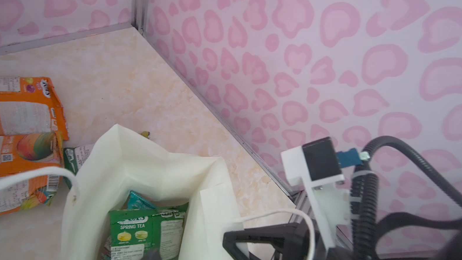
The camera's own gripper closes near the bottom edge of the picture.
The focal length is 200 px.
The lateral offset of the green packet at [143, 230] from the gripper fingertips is 142 millimeters left.
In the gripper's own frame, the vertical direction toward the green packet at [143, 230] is down.
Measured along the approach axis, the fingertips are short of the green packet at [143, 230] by 137 millimeters.
